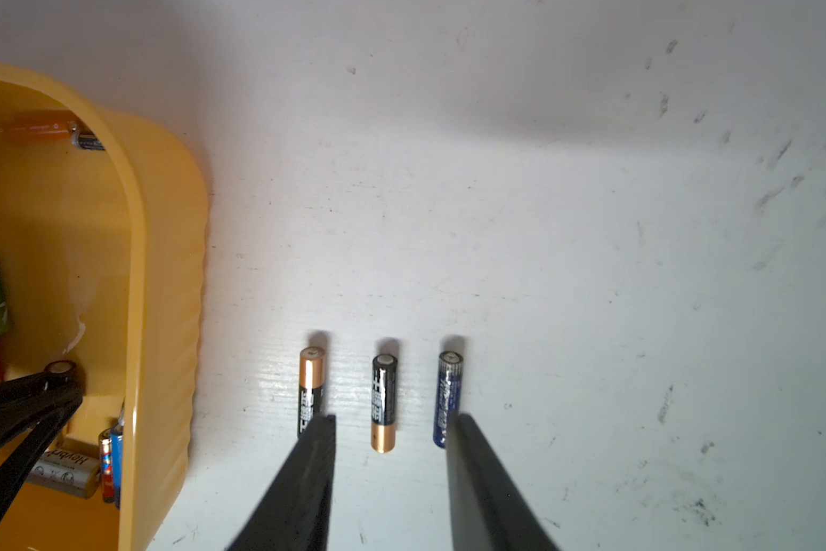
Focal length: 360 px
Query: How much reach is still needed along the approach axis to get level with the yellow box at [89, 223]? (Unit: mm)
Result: 114
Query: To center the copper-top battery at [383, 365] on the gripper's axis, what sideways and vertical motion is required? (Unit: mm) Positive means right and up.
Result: (-1, -57)
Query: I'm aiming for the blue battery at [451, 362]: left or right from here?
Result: right
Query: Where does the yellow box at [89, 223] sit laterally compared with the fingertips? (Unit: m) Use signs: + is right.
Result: -0.165
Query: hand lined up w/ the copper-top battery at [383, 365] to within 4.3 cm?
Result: No
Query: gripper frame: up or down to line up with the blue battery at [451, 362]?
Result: down
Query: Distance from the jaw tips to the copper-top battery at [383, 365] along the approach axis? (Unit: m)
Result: 0.077
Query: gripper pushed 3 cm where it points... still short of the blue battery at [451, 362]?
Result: Yes
